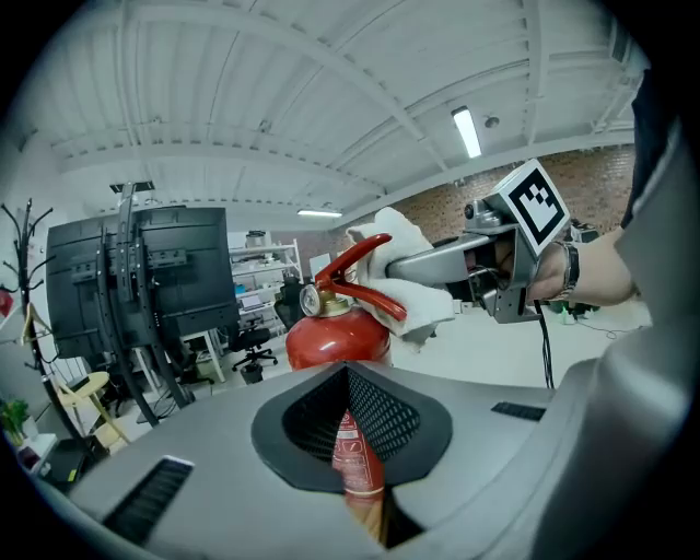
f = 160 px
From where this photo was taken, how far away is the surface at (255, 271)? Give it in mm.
3101
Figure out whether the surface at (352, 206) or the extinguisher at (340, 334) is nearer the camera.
extinguisher at (340, 334)
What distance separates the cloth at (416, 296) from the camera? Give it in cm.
14.9
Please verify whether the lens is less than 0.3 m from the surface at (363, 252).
Yes
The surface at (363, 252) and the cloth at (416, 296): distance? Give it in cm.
6.7
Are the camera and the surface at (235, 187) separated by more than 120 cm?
Yes
